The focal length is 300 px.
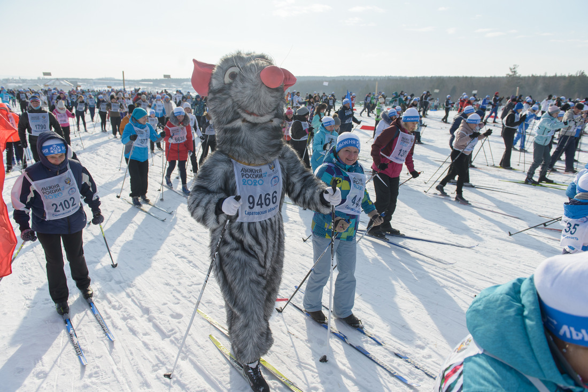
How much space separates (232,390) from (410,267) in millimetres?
3133

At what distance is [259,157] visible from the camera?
2404 millimetres

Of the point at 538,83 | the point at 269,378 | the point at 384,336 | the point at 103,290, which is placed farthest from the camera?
the point at 538,83

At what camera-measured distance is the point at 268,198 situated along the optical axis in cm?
250

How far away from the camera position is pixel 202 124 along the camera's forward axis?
34.7 feet

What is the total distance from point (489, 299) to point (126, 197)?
307 inches

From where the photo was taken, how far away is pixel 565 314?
0.85 m

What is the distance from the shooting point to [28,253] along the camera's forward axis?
15.0 ft

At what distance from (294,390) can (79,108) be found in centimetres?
1743

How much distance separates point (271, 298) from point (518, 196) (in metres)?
8.12

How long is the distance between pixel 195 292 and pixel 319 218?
1.88m

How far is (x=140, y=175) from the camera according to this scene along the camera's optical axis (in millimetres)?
6684

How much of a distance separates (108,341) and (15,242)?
1.27 metres

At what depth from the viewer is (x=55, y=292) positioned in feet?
10.9

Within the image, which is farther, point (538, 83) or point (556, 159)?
point (538, 83)

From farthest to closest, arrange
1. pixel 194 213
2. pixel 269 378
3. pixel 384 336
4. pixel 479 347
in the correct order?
1. pixel 384 336
2. pixel 269 378
3. pixel 194 213
4. pixel 479 347

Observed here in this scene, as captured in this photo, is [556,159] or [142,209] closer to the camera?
[142,209]

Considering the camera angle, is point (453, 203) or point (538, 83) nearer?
point (453, 203)

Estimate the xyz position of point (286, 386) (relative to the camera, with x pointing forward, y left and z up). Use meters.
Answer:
(2.64, 0.07, -1.66)

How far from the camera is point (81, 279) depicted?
361cm

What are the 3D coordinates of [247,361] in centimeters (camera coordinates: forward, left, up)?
(243, 37, -132)

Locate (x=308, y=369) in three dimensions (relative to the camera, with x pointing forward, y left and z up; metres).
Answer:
(2.82, -0.13, -1.60)

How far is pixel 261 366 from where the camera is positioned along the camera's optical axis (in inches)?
112
